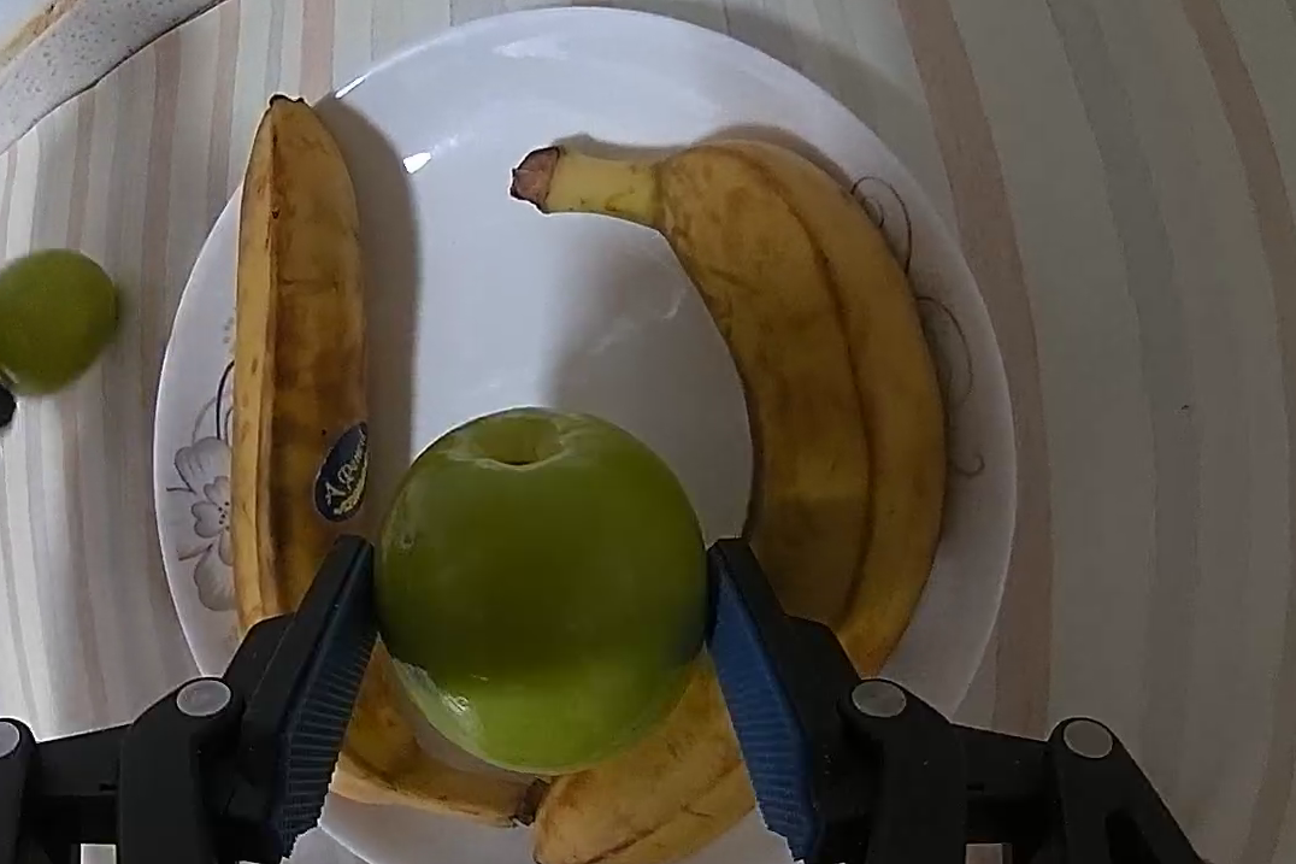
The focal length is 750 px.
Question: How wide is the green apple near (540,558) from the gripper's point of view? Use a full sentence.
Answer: Side to side, the width of the green apple near (540,558) is about 5.0 cm.

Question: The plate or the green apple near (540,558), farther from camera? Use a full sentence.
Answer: In terms of distance to the camera, between the plate and the green apple near (540,558) the larger belongs to the plate.

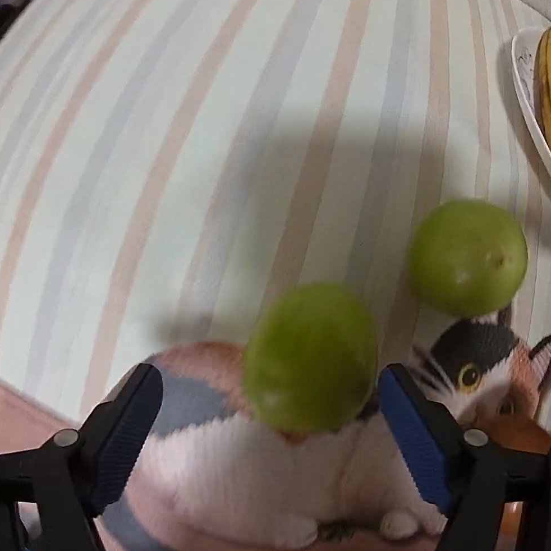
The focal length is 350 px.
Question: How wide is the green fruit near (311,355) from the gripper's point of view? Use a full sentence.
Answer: Side to side, the width of the green fruit near (311,355) is about 5.0 cm.

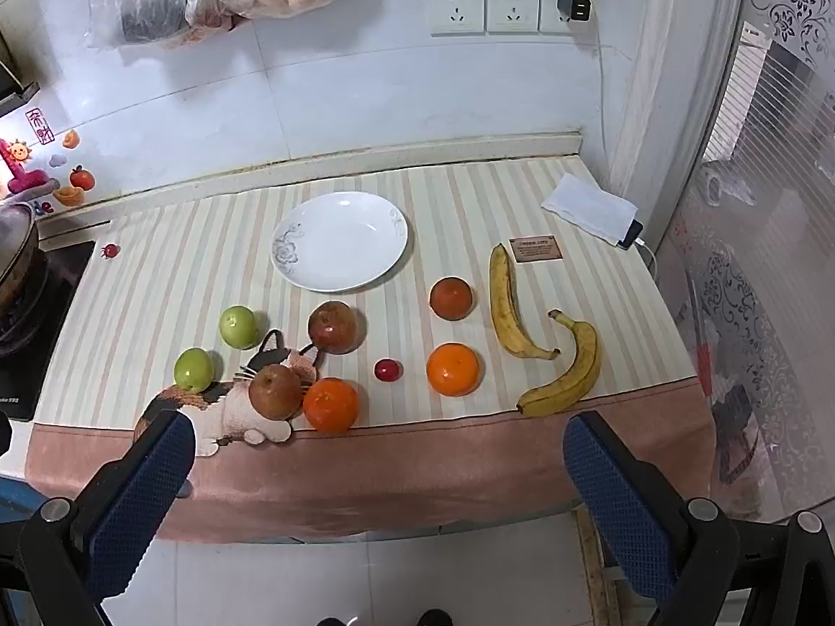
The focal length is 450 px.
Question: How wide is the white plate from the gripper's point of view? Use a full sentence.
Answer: Side to side, the width of the white plate is about 21.2 cm.

